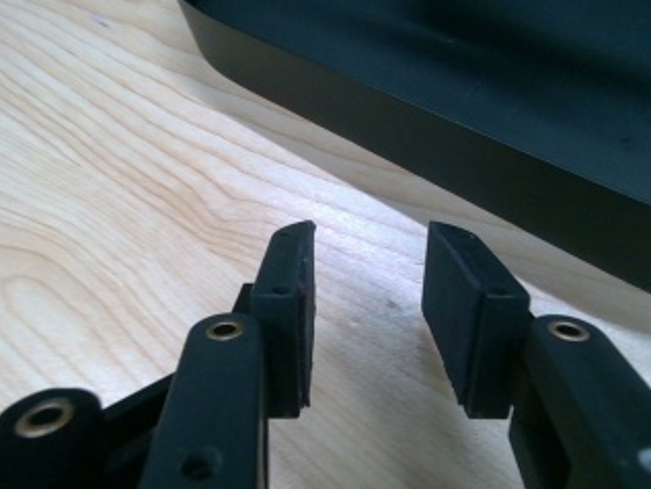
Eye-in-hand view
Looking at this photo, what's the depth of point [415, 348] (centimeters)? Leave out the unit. 11.4
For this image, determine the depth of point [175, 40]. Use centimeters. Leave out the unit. 19.8
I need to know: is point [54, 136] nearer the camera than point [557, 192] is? no
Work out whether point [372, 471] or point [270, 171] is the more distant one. point [270, 171]
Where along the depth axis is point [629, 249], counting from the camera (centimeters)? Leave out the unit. 10.4
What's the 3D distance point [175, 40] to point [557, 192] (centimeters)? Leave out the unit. 17.2
